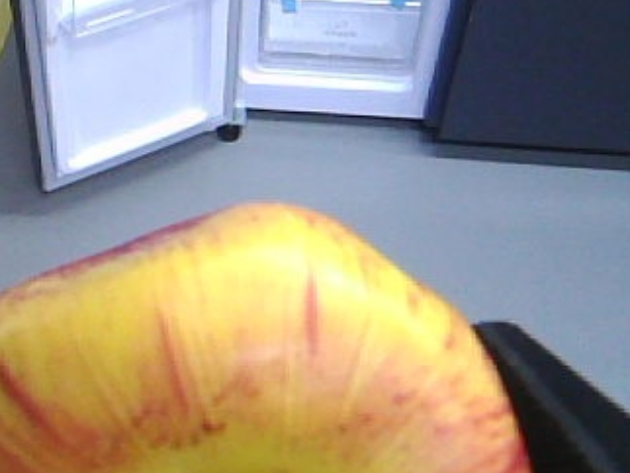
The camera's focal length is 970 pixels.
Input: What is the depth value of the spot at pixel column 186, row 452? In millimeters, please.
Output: 92
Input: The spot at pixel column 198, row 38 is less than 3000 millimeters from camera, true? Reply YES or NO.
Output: YES
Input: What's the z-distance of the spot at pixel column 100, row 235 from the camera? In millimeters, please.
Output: 1597
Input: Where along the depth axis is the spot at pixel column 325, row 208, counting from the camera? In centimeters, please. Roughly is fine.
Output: 170
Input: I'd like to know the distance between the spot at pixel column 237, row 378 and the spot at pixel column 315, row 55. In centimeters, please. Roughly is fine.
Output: 174
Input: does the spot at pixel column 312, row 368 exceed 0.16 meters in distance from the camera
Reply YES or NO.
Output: NO
